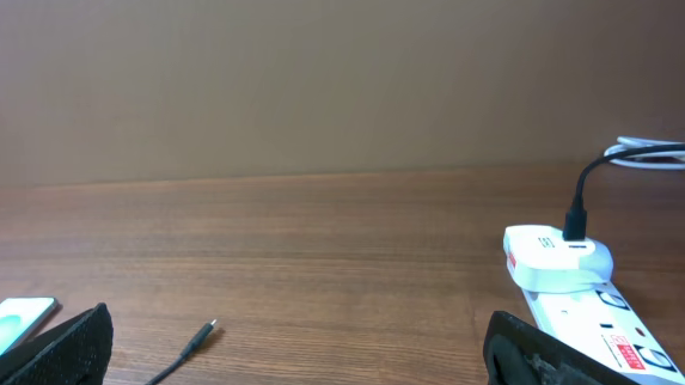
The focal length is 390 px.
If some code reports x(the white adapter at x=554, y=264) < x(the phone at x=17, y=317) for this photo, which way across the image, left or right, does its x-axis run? Left.
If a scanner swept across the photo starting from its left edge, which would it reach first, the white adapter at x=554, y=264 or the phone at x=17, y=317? The phone.
